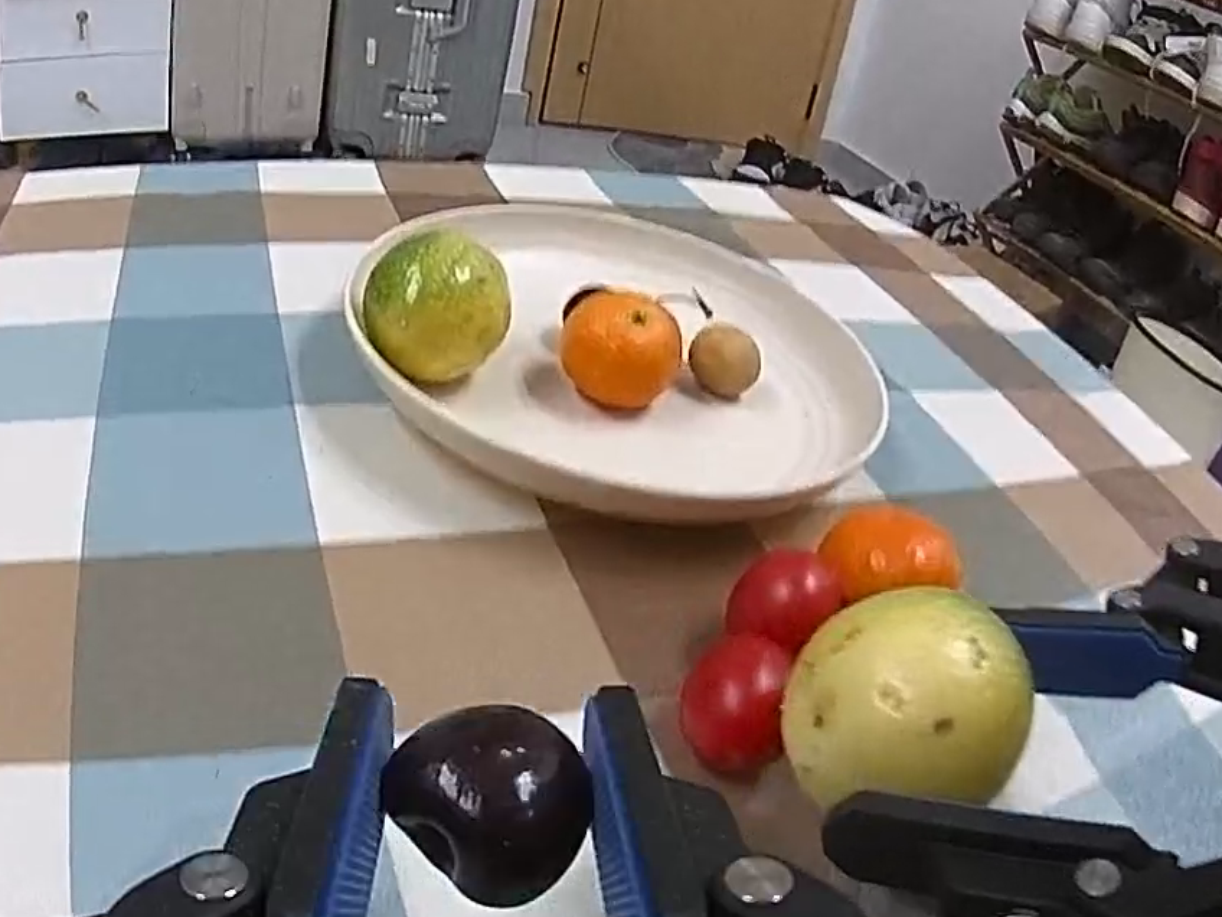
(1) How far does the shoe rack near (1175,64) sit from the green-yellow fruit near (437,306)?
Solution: 1567mm
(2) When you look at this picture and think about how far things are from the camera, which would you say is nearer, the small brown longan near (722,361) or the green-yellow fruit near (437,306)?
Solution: the green-yellow fruit
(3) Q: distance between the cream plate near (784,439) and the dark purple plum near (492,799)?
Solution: 238mm
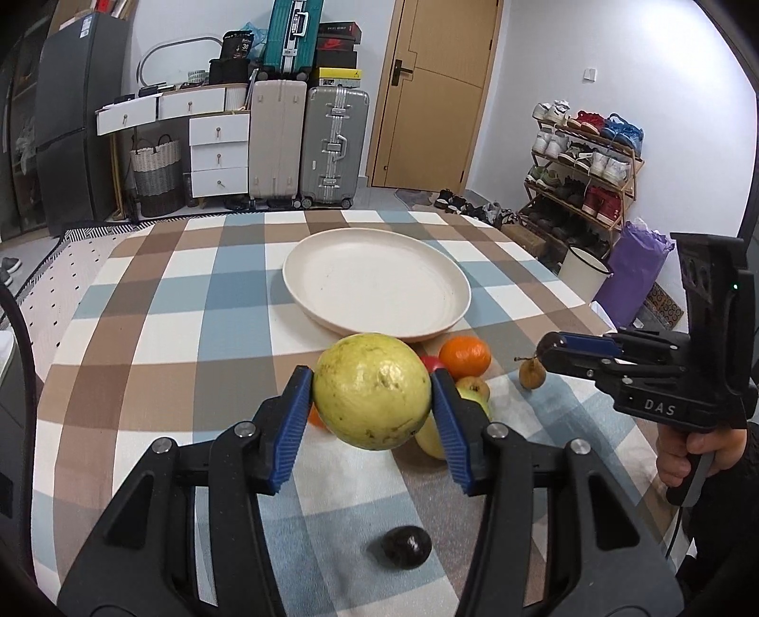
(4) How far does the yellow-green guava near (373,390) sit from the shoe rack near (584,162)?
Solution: 1649mm
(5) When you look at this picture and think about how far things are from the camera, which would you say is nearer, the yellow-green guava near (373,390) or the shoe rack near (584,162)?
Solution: the yellow-green guava
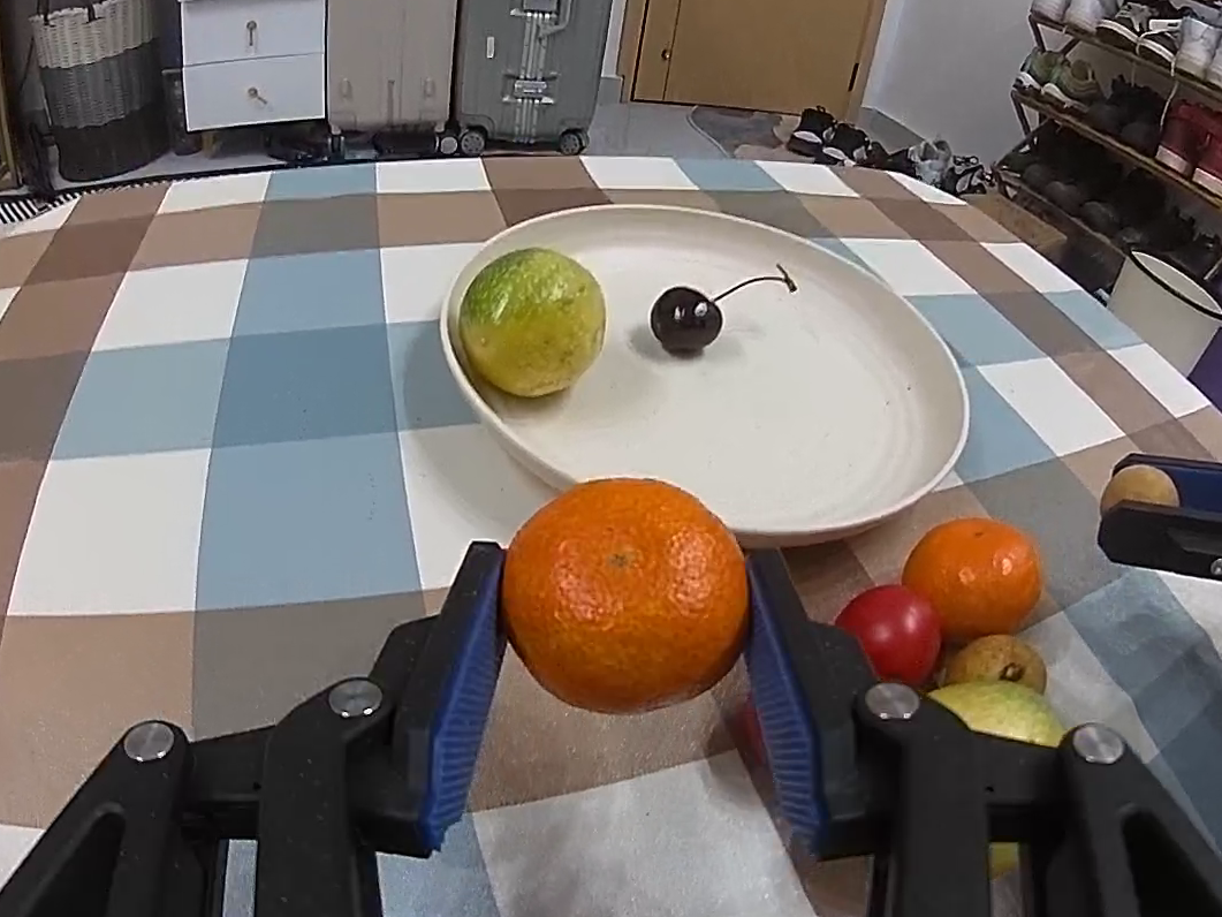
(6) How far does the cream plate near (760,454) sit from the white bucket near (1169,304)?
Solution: 1175mm
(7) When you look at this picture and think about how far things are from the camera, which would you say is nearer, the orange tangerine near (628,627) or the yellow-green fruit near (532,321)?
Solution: the orange tangerine
